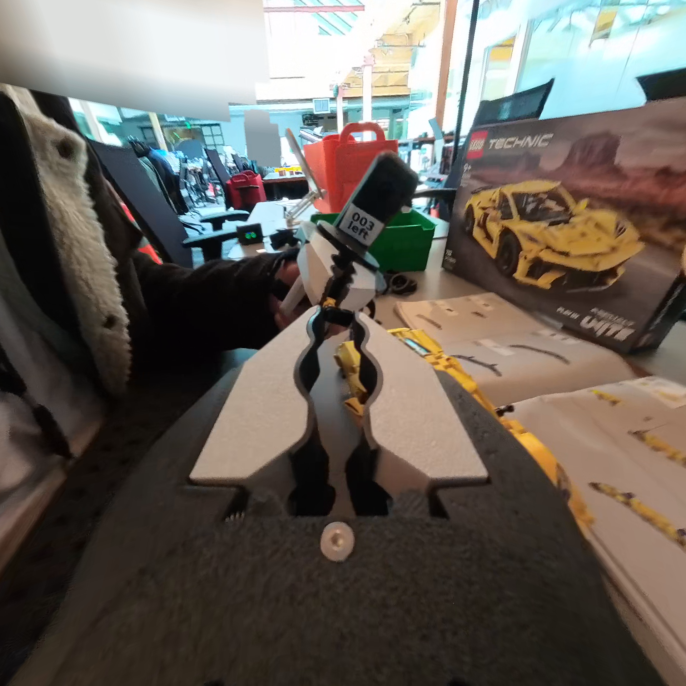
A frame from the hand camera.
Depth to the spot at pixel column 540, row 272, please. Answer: approximately 45.3 centimetres
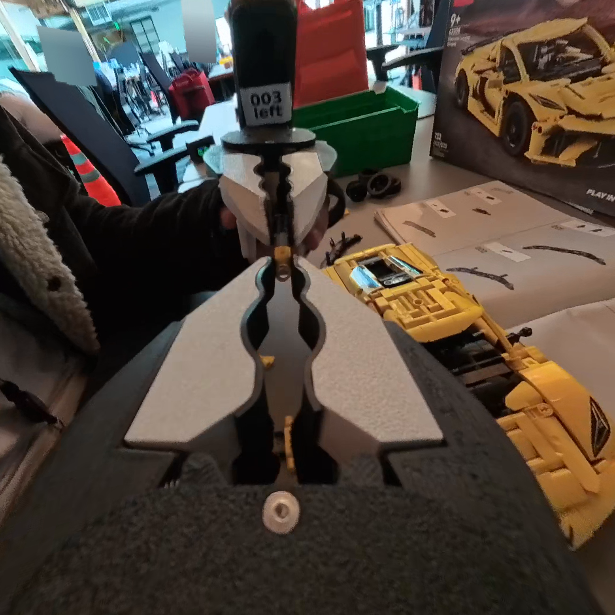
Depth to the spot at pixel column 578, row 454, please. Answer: approximately 18.8 centimetres
